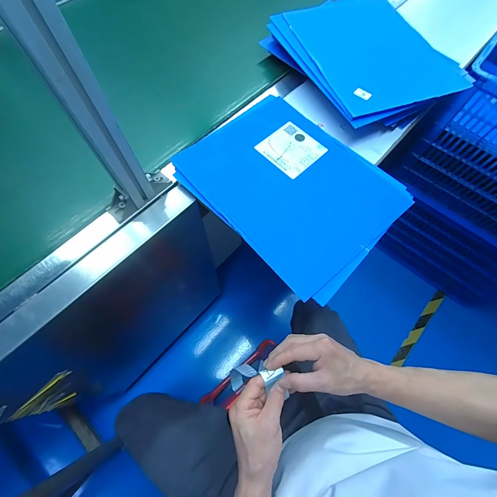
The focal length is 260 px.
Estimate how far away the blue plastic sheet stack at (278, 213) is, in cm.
46.3
